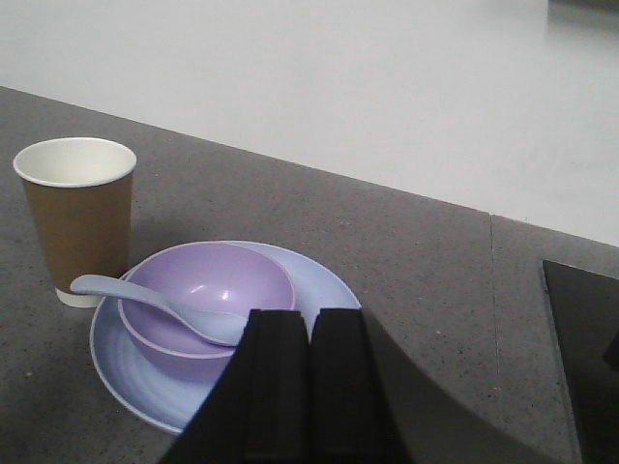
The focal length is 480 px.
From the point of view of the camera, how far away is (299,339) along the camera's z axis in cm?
9.9

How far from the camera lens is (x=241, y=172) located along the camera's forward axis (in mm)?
702

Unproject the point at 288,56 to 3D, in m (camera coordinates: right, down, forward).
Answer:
(-0.029, -0.229, 0.691)

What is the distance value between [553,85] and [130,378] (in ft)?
1.90

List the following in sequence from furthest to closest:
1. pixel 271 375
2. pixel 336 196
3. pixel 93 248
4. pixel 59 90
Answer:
pixel 59 90 > pixel 336 196 > pixel 93 248 > pixel 271 375

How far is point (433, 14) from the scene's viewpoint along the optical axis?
612 mm

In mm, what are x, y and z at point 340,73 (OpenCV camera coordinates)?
(45, -201, 678)

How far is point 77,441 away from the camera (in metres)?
0.32

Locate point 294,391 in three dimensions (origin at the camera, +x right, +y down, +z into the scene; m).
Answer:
(-0.003, 0.031, 0.083)

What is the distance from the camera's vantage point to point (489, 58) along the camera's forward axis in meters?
0.61

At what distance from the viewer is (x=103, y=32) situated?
76.6 cm

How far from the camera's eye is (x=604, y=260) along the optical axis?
62.5 centimetres

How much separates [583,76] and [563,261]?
0.751 ft

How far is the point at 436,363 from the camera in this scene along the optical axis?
422 millimetres

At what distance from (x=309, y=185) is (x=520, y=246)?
0.30 meters

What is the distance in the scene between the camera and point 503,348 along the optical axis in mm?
452

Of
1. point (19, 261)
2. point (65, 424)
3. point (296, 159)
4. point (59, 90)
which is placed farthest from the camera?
point (59, 90)

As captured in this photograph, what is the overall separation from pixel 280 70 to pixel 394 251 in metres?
0.32

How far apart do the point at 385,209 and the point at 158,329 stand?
0.37 m

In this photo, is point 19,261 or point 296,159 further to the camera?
point 296,159

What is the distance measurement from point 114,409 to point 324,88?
19.82 inches

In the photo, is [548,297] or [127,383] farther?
[548,297]

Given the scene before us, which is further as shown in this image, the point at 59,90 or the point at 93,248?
the point at 59,90
